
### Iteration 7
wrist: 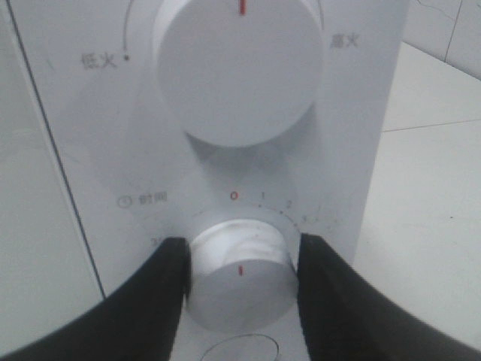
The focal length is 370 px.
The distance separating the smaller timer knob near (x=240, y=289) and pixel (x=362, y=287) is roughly 42 millimetres.
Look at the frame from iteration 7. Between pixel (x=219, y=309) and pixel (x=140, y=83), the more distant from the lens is pixel (x=219, y=309).

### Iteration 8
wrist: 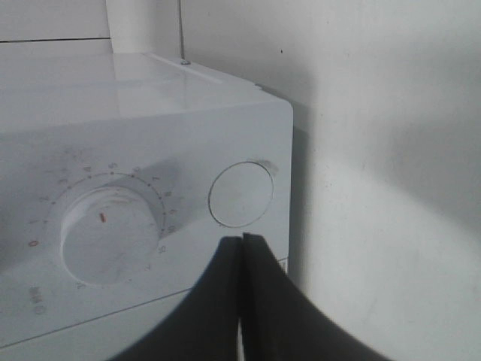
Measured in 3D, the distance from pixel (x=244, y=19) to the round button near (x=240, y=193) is 134 millimetres.
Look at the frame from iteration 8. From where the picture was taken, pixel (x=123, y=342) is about 190 millimetres away.
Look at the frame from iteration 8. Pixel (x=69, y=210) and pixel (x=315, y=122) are 126 millimetres apart.
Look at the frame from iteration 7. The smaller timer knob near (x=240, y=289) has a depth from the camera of 116 millimetres.
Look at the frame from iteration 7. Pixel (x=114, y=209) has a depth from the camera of 113 millimetres.
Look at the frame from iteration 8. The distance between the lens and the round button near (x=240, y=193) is 188 millimetres.
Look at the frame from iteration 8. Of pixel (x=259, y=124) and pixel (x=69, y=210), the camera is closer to pixel (x=69, y=210).
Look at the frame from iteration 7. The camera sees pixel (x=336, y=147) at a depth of 116 millimetres.
